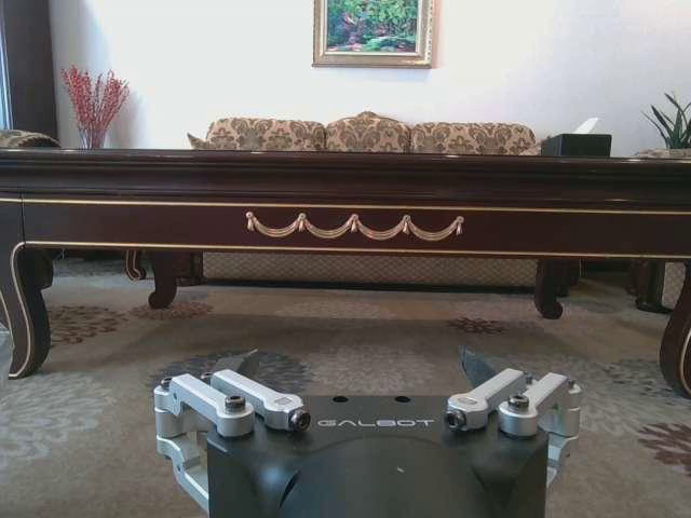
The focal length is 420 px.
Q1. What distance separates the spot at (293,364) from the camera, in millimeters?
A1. 1086 millimeters

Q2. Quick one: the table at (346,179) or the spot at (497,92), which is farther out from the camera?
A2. The spot at (497,92)

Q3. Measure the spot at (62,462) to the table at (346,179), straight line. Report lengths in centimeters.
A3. 68.7 centimeters

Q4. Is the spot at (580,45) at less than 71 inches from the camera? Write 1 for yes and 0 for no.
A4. 0

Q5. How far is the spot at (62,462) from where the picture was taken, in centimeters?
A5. 64.7 centimeters

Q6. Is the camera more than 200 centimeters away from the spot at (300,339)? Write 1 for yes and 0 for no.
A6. 0

